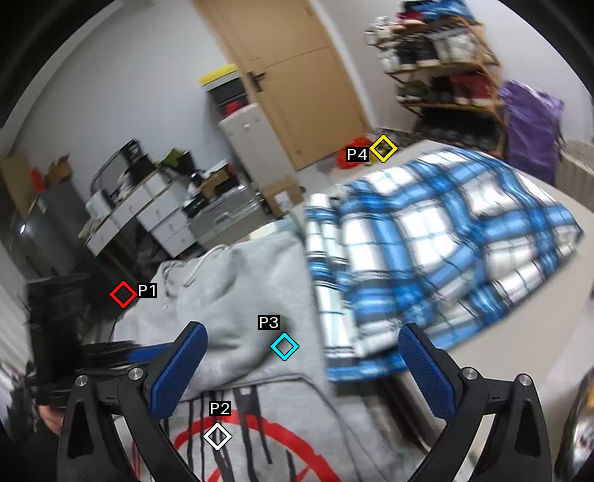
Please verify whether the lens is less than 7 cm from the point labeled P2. Nope.
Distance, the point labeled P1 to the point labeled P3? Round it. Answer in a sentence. From the point labeled P1 to the point labeled P3 it is 195 cm.
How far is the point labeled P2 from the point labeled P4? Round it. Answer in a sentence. Between the point labeled P2 and the point labeled P4, the distance is 155 cm.
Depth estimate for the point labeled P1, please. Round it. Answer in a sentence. The camera sees the point labeled P1 at a depth of 146 cm.
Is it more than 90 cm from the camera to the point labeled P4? Yep.
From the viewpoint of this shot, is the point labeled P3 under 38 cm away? Yep.
